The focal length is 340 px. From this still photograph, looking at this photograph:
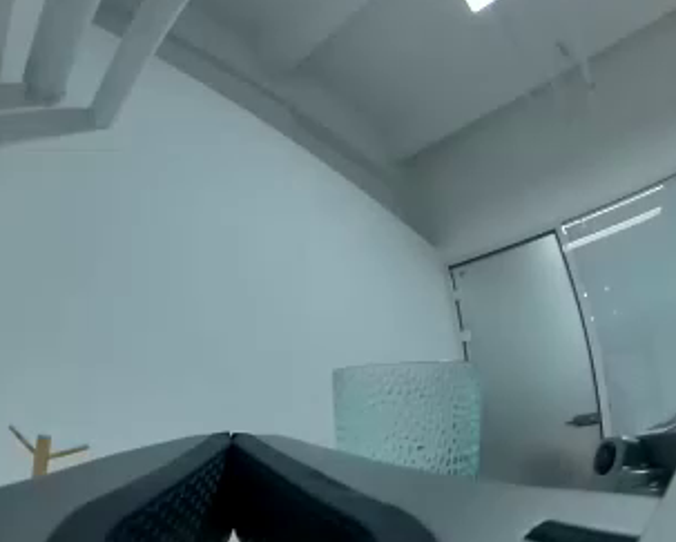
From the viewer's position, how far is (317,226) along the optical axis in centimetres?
164.3

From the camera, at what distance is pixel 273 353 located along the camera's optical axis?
1170 millimetres

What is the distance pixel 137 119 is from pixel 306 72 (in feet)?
5.694

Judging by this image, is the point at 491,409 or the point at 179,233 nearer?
the point at 179,233

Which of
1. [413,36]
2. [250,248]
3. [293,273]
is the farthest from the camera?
[413,36]

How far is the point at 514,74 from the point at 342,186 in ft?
6.062

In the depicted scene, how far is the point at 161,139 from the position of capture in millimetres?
1047

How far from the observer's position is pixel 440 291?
2710 mm

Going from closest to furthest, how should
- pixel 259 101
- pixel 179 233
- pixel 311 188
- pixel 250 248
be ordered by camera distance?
pixel 179 233
pixel 250 248
pixel 311 188
pixel 259 101

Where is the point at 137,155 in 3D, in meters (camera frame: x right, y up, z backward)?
(-0.650, 0.396, -0.946)

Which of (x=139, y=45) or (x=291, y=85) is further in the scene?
(x=291, y=85)

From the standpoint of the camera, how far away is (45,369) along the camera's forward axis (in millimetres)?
573

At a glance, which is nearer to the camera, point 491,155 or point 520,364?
point 520,364

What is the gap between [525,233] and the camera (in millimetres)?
2599

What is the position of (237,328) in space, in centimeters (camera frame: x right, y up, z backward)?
(-32.7, -19.7, -107.7)

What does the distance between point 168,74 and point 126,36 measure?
23.52 inches

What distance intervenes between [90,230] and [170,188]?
13.29 inches

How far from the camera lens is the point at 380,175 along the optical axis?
2947 millimetres

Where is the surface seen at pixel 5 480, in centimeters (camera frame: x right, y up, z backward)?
(-67.0, -47.7, -42.5)

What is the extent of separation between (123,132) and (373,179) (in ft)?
7.053

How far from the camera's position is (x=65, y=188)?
721mm

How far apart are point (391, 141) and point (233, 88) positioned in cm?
176.5

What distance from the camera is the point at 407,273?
2.307 m
